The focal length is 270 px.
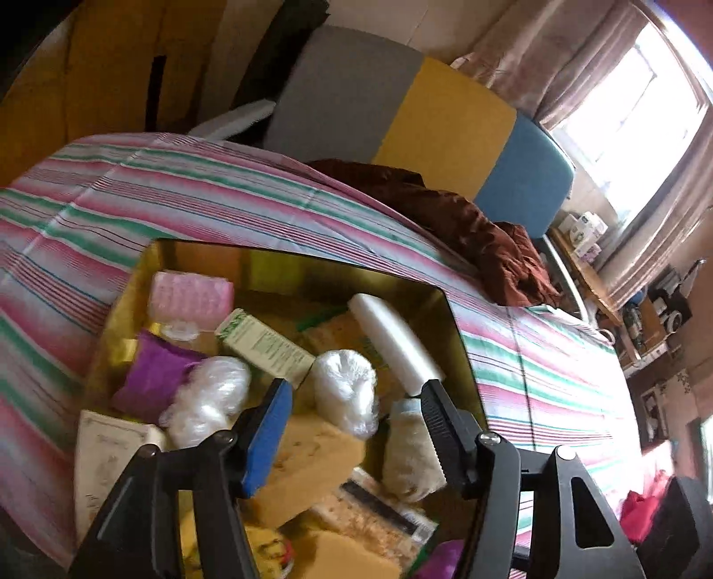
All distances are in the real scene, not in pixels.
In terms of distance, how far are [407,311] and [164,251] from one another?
0.781ft

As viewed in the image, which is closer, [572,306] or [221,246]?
[221,246]

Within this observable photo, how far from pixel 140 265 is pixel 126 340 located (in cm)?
5.8

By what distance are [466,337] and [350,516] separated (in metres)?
0.249

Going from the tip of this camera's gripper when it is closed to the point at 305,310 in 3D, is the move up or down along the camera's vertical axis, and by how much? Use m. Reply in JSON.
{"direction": "up", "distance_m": 0.037}

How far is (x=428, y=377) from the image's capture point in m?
0.199

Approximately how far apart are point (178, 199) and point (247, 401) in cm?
27.0

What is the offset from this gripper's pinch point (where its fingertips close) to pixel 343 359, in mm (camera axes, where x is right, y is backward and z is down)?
(-8, -60, -2)

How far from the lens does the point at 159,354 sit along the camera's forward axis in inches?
5.87

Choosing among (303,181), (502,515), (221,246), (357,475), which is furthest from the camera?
(303,181)

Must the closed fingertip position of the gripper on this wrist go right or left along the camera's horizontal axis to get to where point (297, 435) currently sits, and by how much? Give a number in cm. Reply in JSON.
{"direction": "left", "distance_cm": 3.2}

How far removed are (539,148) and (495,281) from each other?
0.793 meters

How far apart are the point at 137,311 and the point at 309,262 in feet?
0.495

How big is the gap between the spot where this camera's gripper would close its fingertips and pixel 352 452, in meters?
0.047

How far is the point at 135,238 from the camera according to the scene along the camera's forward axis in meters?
0.219

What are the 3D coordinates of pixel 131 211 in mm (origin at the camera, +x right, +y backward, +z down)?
(-273, -234, -123)

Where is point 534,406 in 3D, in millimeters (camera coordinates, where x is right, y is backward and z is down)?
(244, -299, 128)

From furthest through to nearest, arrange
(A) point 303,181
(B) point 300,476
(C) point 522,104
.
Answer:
(C) point 522,104, (A) point 303,181, (B) point 300,476

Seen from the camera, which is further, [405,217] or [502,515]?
[405,217]

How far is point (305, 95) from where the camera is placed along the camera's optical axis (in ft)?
2.174

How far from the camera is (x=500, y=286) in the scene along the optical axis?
0.379 m

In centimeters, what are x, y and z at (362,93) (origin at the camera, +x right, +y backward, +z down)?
(2.5, -65.7, -68.4)

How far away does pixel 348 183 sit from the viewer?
0.547 m

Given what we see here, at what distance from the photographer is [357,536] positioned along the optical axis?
0.425 ft

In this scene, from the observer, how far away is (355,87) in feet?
2.110

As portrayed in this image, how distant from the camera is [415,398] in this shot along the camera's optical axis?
19.3 centimetres

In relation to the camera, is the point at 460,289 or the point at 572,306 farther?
the point at 572,306
